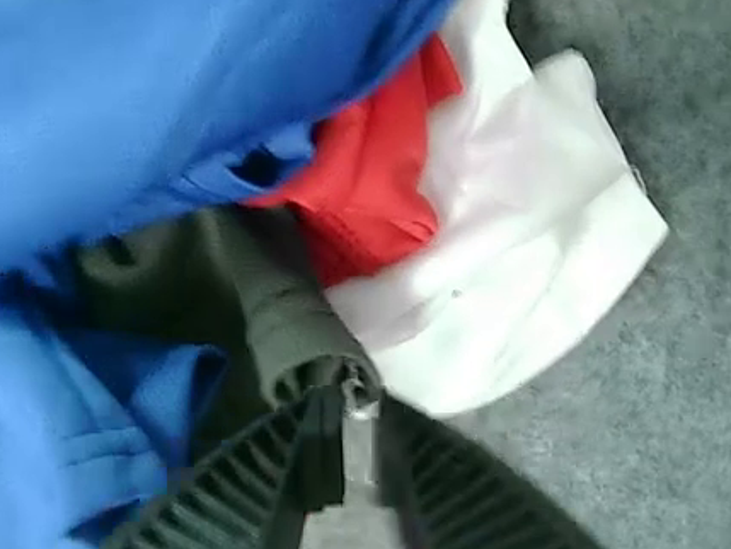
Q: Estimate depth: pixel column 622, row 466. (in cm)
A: 23.4
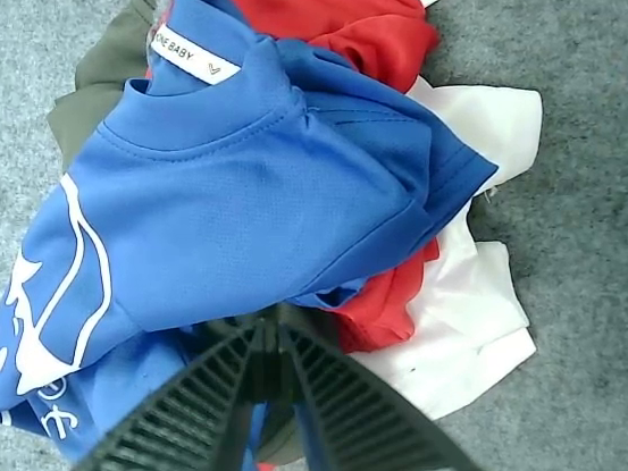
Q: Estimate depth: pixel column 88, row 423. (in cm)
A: 22.2
